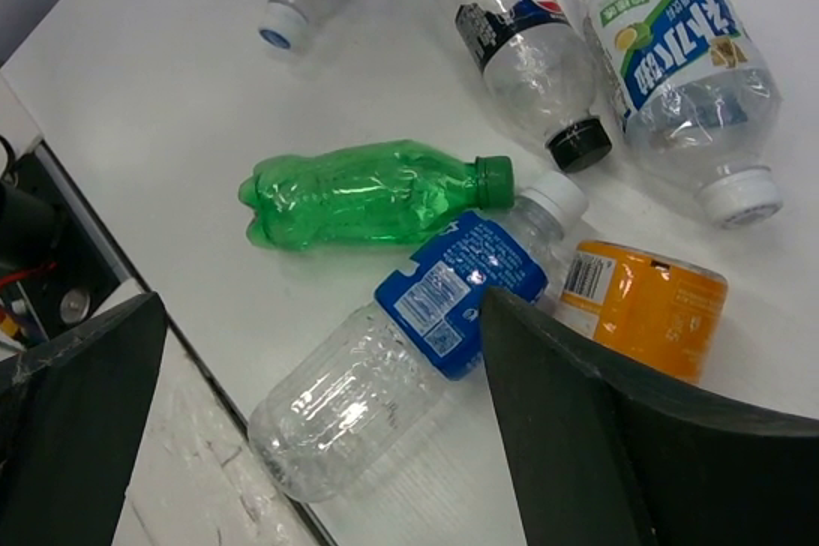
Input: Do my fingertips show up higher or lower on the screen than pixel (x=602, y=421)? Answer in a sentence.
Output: In the frame, the fingertips appear higher than pixel (x=602, y=421).
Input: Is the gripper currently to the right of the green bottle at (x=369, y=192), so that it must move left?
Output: No.
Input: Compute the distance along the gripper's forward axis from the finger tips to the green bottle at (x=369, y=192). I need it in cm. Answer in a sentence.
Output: Counting only the direction the gripper points, the green bottle at (x=369, y=192) is ahead of the jaw tips by 14.8 cm.
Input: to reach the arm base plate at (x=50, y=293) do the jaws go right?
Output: No.
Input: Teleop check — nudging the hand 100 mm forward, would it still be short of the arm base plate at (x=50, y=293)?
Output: Yes.
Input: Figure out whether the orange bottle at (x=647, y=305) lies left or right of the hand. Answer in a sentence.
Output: Measured against the claw, the orange bottle at (x=647, y=305) lies right.
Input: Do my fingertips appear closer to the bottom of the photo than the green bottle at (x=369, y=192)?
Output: Yes.
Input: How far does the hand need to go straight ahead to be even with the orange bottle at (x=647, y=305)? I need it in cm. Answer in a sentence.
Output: For the fingertips to be even with the orange bottle at (x=647, y=305), the arm must advance 4.5 cm.
